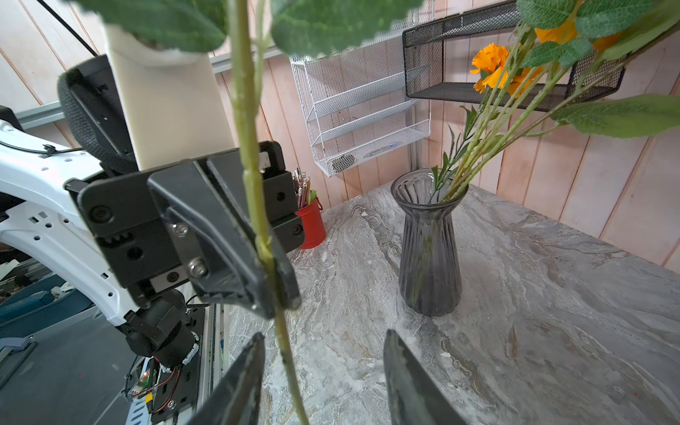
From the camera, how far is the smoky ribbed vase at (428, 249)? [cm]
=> ~34.5 centimeters
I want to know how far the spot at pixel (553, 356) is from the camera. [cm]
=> ~32.1 centimeters
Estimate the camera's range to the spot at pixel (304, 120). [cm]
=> ~68.2 centimeters
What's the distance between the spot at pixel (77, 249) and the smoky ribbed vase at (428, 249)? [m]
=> ~0.497 meters
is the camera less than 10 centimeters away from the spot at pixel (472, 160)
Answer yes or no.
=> no
